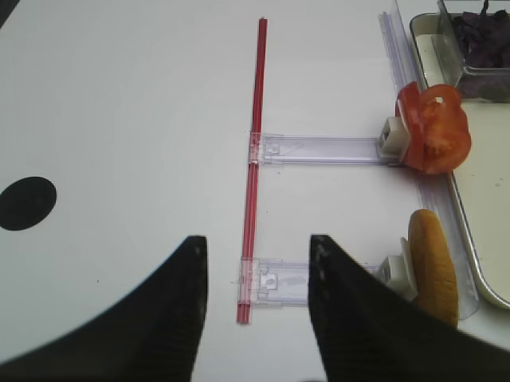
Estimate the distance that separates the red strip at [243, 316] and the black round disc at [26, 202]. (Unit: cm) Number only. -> 24
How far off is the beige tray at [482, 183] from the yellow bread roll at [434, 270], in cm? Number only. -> 18
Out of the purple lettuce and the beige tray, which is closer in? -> beige tray
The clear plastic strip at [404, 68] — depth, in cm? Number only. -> 47
